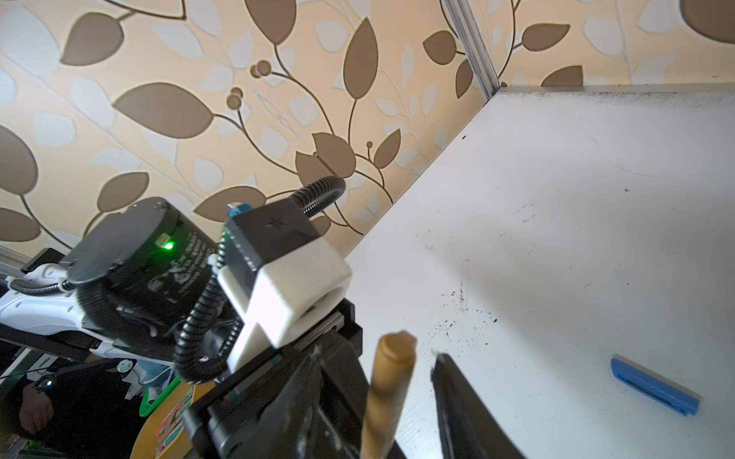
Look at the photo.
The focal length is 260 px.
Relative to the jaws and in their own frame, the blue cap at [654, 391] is 26 centimetres to the right, 15 centimetres down and 8 centimetres forward.
